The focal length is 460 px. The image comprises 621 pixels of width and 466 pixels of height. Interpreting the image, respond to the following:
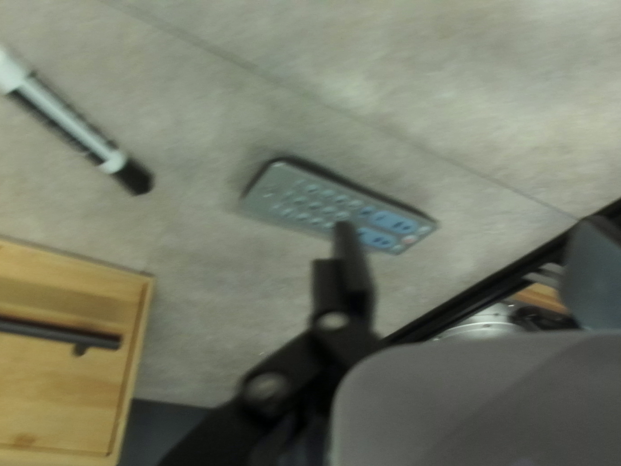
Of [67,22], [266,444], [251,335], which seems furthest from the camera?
[251,335]

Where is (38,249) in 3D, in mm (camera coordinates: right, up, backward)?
(-232, -14, -389)

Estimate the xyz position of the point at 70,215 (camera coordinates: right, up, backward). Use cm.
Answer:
(-19.0, 1.4, -36.2)

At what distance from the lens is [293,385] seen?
102 mm

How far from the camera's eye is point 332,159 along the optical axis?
12.80 inches

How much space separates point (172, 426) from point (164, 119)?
710mm

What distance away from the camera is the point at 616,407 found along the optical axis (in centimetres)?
7.3

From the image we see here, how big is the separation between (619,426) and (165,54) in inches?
10.17

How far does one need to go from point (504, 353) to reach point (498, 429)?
0.056 feet

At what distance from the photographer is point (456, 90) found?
0.932 ft

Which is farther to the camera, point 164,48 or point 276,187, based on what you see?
point 276,187

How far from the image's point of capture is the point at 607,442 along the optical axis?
0.068 m

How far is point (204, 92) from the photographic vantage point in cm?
27.7

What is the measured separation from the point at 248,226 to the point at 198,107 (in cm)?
12.1

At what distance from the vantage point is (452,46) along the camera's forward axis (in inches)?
10.27

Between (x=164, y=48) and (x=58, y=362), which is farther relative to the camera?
(x=58, y=362)

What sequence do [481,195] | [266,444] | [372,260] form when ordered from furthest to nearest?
1. [372,260]
2. [481,195]
3. [266,444]

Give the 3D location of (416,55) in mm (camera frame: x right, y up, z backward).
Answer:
(59, 99, -264)

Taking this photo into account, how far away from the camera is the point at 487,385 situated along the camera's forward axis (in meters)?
0.078

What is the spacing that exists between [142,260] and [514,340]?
37.9 cm

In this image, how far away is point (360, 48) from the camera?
0.259 meters

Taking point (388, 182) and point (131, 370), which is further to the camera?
point (131, 370)

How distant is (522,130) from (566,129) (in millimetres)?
29
